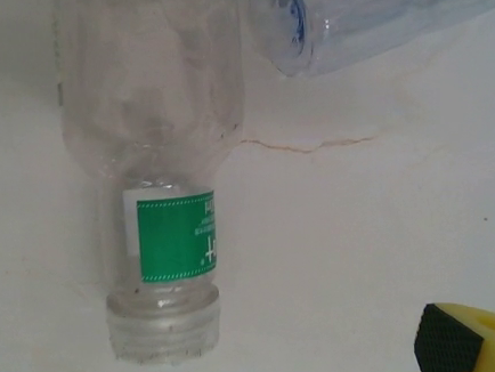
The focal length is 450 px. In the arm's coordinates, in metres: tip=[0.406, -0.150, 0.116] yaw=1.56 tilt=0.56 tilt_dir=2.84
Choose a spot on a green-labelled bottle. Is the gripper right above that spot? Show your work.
Green-labelled bottle: pixel (151, 115)
Going straight down, the gripper lands at: (165, 283)
Gap right in the picture ≈ -0.005 m
Gap up in the picture ≈ 0.052 m
Picture right, in the arm's axes = (cos(yaw), sin(yaw)) = (cos(1.56), sin(1.56)) = (0.011, 1.000)
Picture up, in the arm's axes = (-sin(yaw), cos(yaw)) = (-1.000, 0.011)
Move = gap right · picture right + gap up · picture up = -0.005 · (0.011, 1.000) + 0.052 · (-1.000, 0.011) = (-0.052, -0.004) m
Target = tip + move = (0.406, -0.150) + (-0.052, -0.004) = (0.354, -0.154) m
Distance to move = √((-0.052)² + (-0.004)²) = 0.052 m
Lined up (within 0.02 m)? 0.052 ≥ 0.02, so no
